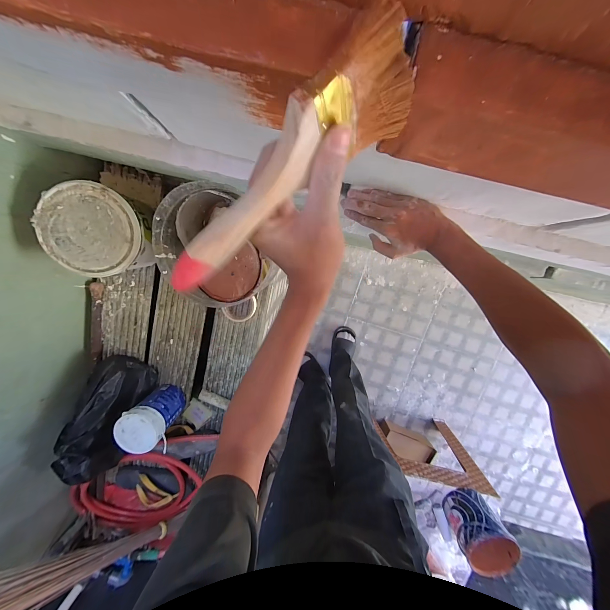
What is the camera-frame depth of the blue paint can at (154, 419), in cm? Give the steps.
Edges: (178, 386), (121, 450)
Physical size parallel to the image plane ≈ 23.3 cm
Size in the image = √((178 - 121)² + (450 - 386)²) = 86 px
Focal length ≈ 260 px
Depth = focal length × physical size / size in the image = 260 × 23.3 / 86 = 70.4 cm
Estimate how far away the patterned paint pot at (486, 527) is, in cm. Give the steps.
Edges: (456, 489), (505, 574)
Physical size parallel to the image plane ≈ 32.0 cm
Size in the image = √((505 - 456)² + (574 - 489)²) = 98 px
Depth = focal length × physical size / size in the image = 260 × 32.0 / 98 = 84.9 cm
